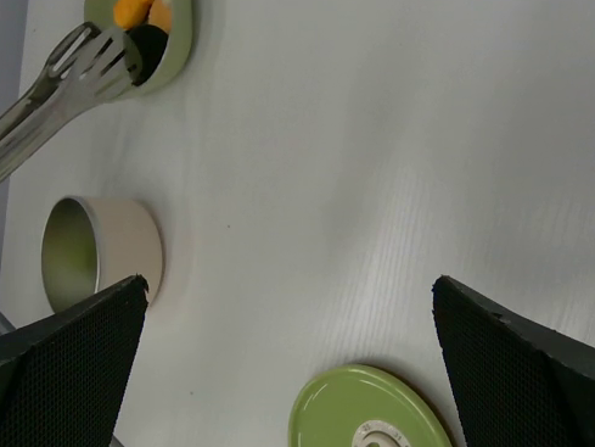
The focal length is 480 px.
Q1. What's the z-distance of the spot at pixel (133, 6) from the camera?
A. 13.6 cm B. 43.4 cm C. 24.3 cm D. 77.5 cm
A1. B

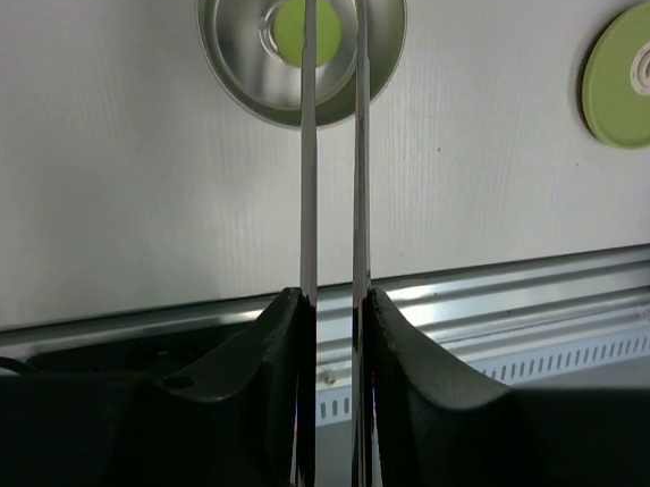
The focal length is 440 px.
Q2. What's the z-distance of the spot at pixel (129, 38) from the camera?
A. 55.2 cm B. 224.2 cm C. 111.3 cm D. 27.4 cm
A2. D

